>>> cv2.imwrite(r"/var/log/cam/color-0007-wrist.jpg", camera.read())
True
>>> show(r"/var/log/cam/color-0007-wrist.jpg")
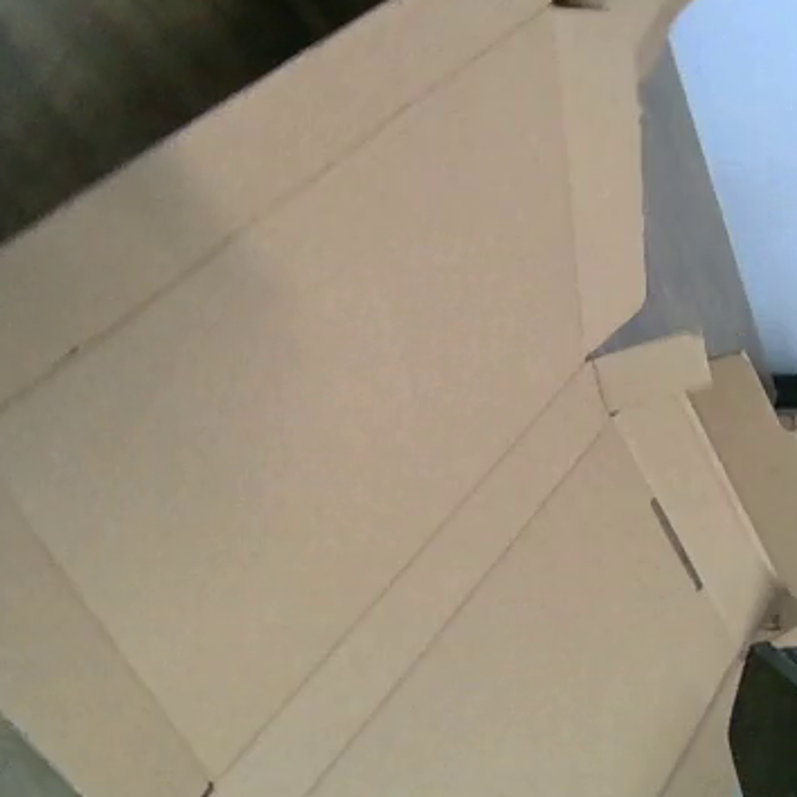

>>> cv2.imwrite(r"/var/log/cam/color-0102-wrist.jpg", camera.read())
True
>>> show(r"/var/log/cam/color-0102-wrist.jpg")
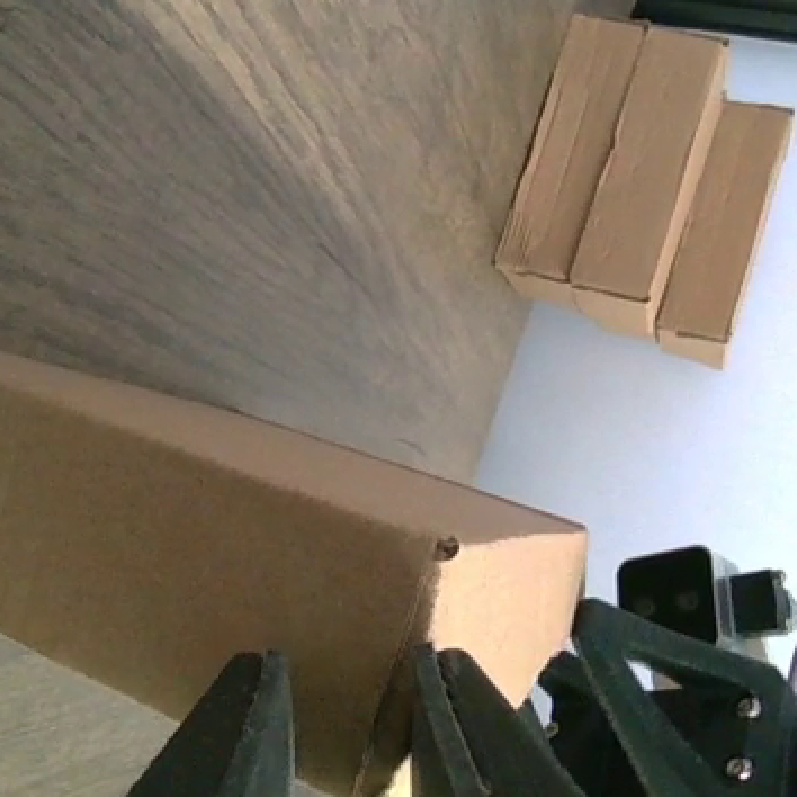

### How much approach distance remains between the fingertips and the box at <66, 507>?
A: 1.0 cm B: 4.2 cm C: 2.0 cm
C

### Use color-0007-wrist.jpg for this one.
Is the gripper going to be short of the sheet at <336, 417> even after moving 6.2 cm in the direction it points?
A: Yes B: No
A

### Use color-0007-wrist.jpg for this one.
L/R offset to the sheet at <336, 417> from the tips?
left by 0.3 cm

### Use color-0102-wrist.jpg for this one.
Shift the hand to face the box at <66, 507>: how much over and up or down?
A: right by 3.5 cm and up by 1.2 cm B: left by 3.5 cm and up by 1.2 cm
B

